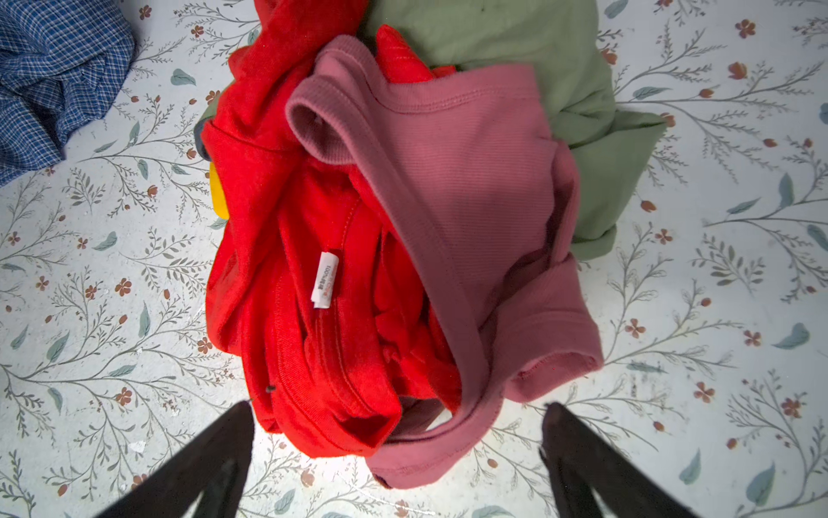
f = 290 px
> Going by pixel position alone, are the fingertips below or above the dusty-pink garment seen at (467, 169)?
In the image, the fingertips are below the dusty-pink garment seen at (467, 169).
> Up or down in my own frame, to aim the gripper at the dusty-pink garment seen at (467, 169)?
Move the gripper up.
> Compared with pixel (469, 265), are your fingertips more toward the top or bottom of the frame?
The fingertips are nearer the bottom of the frame than pixel (469, 265).
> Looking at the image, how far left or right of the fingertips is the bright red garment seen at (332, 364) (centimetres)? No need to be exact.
My estimate is 3 centimetres left.
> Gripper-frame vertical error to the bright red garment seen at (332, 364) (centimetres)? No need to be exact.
You'd move 3 centimetres down.
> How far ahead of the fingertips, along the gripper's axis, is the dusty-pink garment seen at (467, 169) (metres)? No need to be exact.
About 0.09 metres, forward only.
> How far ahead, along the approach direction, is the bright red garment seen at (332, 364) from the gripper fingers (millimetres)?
48 millimetres.
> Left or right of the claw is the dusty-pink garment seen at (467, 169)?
The answer is right.
